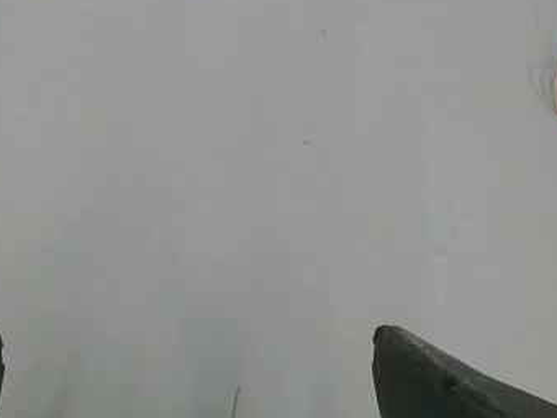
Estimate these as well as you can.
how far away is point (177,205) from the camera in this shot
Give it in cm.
29.2 cm

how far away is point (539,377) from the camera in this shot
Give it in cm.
24.5 cm

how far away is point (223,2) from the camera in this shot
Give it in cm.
39.8 cm

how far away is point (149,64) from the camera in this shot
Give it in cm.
35.9 cm

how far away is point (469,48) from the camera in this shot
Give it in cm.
37.4 cm

